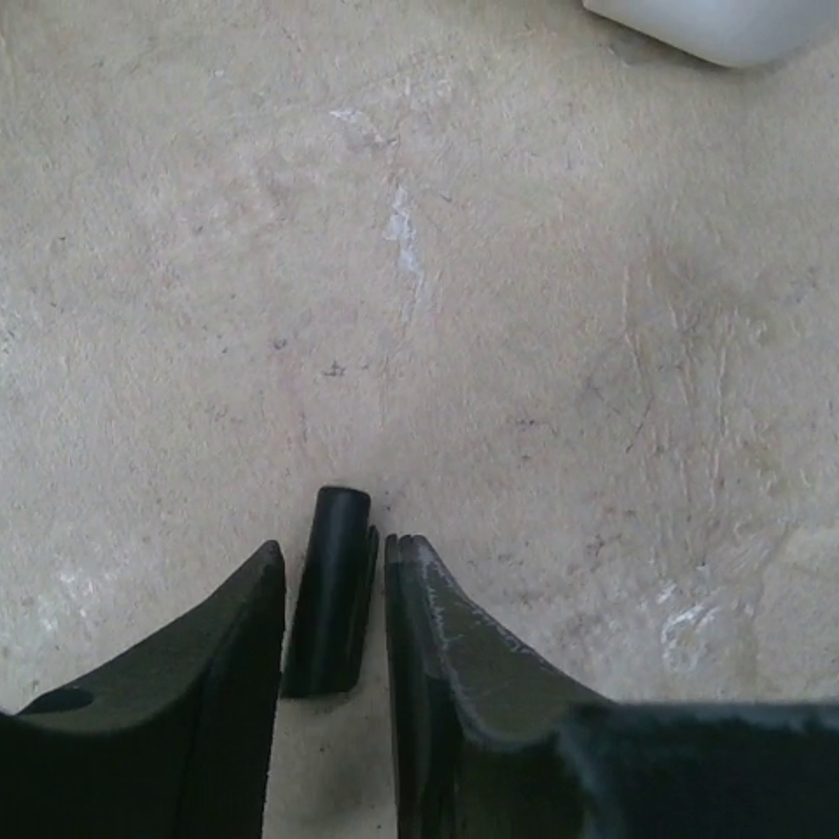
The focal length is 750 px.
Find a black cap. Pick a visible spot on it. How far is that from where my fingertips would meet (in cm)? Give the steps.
Where the fingertips would meet: at (346, 550), depth ≈ 14.8 cm
Black cap: at (331, 603), depth ≈ 14.8 cm
Ahead = object depth - fingertip depth = 14.8 - 14.8 = 0.0 cm
Right of the fingertips ≈ -0.3 cm
Down from the fingertips ≈ 1.1 cm
Straight-line distance = √(ahead² + right² + down²) = √(0.0² + (-0.3)² + 1.1²) = 1.1 cm
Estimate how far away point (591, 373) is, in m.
0.17
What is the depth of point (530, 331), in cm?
16.5
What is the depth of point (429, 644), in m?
0.09
